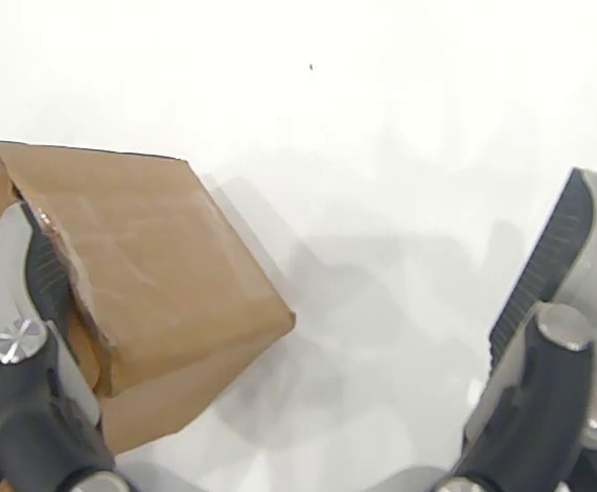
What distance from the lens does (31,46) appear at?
27.8cm

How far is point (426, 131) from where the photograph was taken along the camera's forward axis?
0.207 m

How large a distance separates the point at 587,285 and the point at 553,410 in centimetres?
2.0

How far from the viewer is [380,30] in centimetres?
22.1

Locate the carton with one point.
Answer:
[144, 286]

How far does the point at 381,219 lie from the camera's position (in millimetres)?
206

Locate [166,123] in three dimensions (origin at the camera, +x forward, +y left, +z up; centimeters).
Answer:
(24.2, 6.3, 5.9)

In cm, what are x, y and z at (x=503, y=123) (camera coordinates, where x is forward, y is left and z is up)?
(20.0, -8.2, 4.8)

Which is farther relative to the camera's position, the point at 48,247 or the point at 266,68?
the point at 266,68

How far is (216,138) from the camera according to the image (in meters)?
0.233

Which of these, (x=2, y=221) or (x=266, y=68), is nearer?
(x=2, y=221)

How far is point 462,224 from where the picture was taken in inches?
7.78

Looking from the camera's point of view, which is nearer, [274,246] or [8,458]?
[8,458]

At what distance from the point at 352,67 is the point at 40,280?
173 mm

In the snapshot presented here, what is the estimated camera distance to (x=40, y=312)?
3.34 inches

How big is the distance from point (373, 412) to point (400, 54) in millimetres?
146

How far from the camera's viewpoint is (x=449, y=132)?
20.5 cm

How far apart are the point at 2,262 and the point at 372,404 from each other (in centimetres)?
14.6
